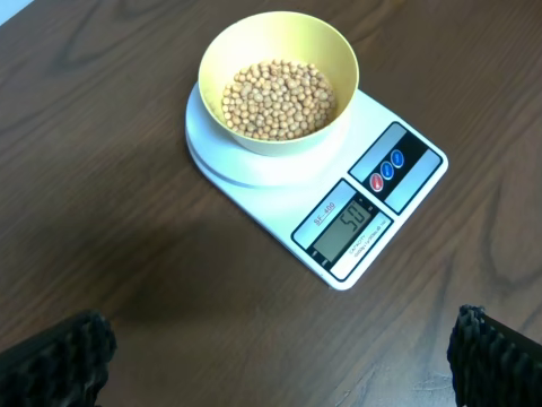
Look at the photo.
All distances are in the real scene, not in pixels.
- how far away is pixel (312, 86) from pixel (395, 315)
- 19.7 centimetres.
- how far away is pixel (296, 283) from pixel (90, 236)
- 18.4 centimetres.
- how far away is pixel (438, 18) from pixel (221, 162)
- 28.5 centimetres.
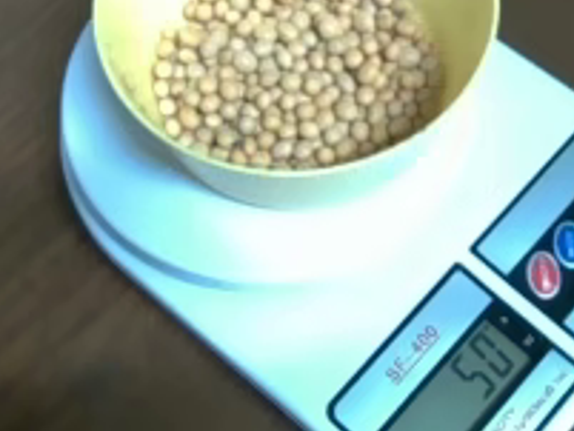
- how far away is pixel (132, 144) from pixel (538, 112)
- 14.0 centimetres.
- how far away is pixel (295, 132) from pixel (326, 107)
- 1.4 centimetres.
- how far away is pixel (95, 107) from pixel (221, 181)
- 7.1 centimetres.
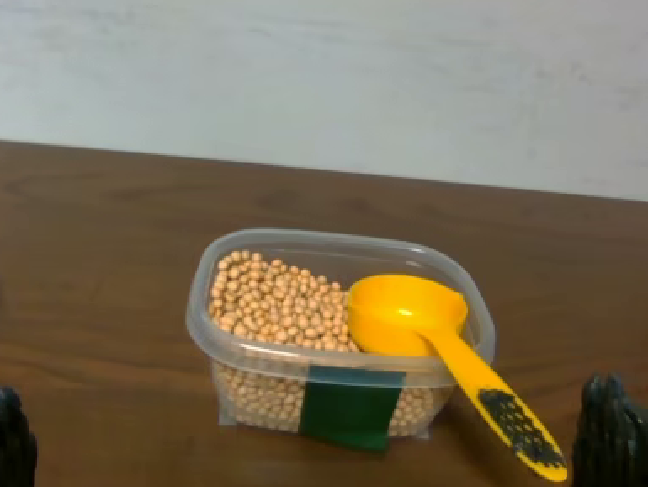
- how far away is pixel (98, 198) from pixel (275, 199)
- 16.9 centimetres.
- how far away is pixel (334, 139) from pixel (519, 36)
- 21.7 centimetres.
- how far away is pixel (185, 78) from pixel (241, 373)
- 39.7 centimetres.
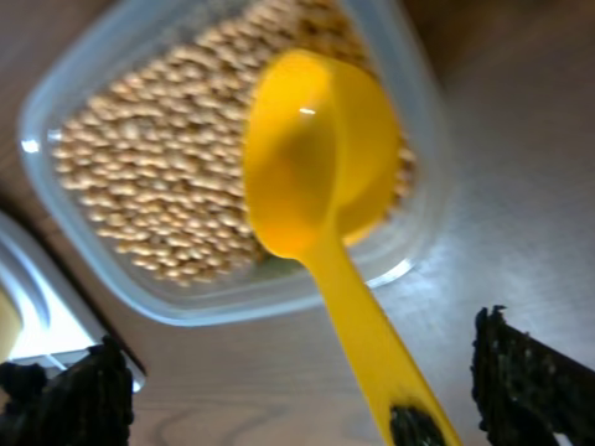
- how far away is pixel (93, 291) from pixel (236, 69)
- 25.5 centimetres.
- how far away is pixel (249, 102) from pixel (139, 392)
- 33.8 centimetres.
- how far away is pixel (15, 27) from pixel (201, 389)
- 29.3 centimetres.
